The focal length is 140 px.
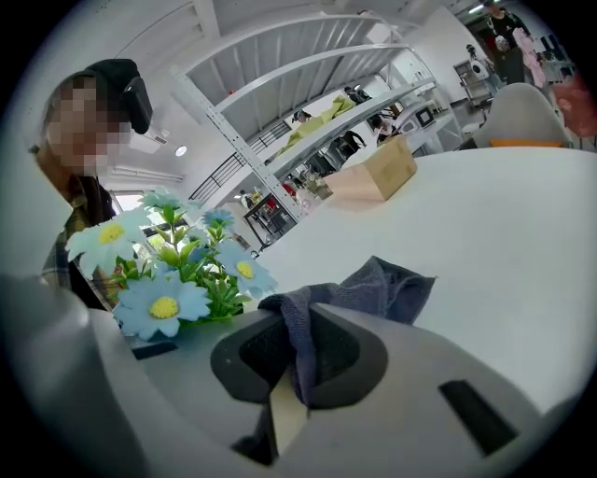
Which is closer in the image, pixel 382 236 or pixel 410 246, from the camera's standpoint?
pixel 410 246

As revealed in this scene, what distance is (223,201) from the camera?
630.0 centimetres

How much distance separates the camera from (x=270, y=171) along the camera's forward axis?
0.618 meters

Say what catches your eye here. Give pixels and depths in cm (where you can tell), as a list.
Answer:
- dark blue-grey cloth (373, 290)
- plain cardboard box (379, 173): 21.7 cm

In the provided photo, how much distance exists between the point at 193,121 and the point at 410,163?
8040mm

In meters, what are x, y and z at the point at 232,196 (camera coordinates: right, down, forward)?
(-3.509, -1.945, 6.458)

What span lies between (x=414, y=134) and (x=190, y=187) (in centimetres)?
790.6

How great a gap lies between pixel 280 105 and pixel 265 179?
2.578ft

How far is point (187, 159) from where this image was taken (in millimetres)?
4893

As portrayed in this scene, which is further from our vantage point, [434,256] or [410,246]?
[410,246]

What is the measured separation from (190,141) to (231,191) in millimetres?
3082

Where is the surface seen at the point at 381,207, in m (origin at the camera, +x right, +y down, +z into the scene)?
(0.137, -0.049, 0.228)

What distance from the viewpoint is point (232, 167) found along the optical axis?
592.7 cm

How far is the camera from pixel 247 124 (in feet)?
2.723

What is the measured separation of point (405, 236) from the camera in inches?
5.98

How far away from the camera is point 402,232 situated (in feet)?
0.520

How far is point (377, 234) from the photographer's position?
0.617ft

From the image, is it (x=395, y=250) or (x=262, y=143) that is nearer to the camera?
(x=395, y=250)
